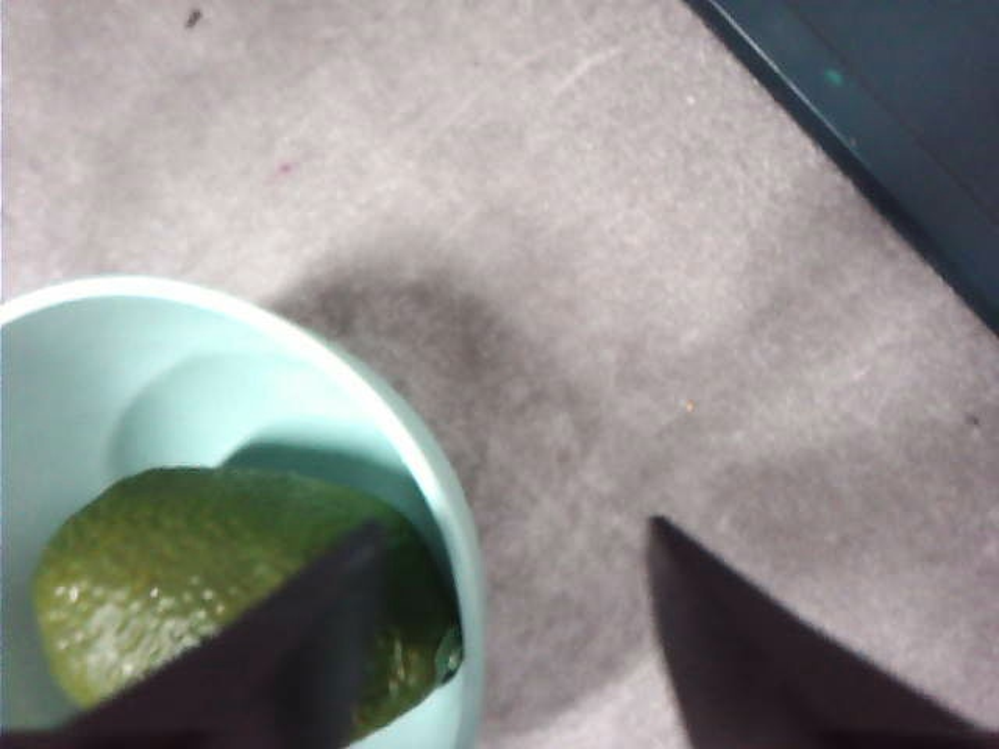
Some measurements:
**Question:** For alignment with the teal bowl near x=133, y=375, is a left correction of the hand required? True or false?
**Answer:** True

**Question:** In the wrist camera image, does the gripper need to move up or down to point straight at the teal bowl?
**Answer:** Up

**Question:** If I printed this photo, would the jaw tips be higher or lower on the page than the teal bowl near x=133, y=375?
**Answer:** Lower

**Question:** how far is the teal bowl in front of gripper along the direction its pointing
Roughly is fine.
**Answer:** 37 millimeters

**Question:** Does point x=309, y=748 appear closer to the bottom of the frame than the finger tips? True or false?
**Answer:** True

